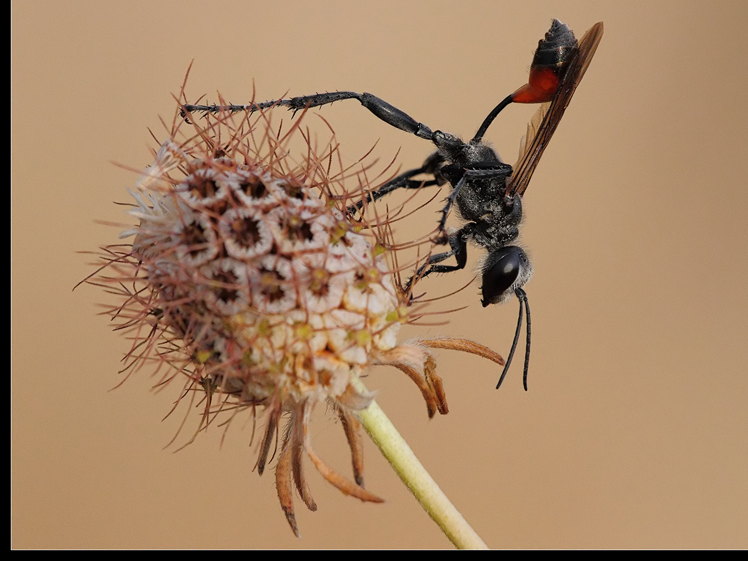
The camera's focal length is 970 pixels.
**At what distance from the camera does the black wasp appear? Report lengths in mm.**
about 52 millimeters

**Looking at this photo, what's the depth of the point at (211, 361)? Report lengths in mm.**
about 38 millimeters

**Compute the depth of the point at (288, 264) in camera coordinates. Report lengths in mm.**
about 37 millimeters

